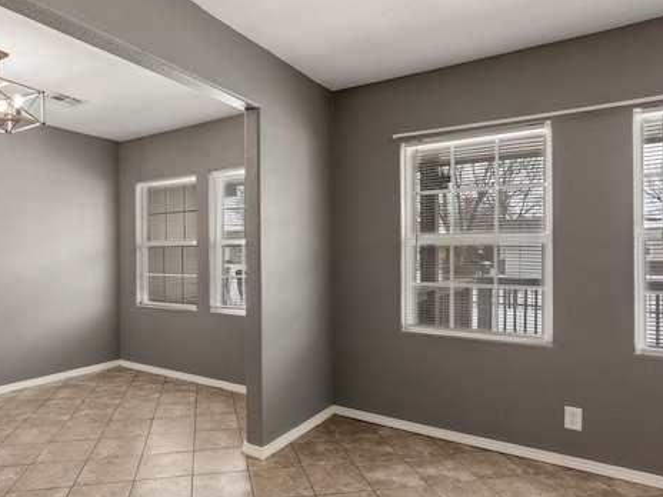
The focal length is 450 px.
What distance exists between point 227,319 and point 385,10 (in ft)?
9.45

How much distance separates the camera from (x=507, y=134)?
10.2 feet

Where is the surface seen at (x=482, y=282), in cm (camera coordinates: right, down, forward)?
(102, 24, 318)

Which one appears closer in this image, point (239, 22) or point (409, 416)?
point (239, 22)

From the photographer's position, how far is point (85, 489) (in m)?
2.29

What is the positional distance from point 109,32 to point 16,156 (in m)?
3.08

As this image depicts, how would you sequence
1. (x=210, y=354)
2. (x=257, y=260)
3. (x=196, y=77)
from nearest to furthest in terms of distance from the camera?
(x=196, y=77), (x=257, y=260), (x=210, y=354)

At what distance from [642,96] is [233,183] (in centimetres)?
313

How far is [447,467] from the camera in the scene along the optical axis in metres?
2.73

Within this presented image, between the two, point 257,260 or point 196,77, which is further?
point 257,260

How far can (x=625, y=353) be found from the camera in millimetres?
2714

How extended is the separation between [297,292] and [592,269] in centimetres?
184

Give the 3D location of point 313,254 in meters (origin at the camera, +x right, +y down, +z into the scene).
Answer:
(-0.15, 0.05, 3.42)

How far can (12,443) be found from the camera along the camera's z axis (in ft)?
9.27

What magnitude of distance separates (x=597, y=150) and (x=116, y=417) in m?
3.81

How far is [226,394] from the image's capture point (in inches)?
158

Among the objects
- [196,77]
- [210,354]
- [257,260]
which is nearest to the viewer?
[196,77]

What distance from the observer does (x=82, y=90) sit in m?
3.45

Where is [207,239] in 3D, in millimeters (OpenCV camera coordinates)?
(-1233, -87, 4340)

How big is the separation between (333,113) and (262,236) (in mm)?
1381

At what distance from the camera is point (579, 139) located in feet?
9.40

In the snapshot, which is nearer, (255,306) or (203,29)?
(203,29)

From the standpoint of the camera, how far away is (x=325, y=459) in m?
2.78
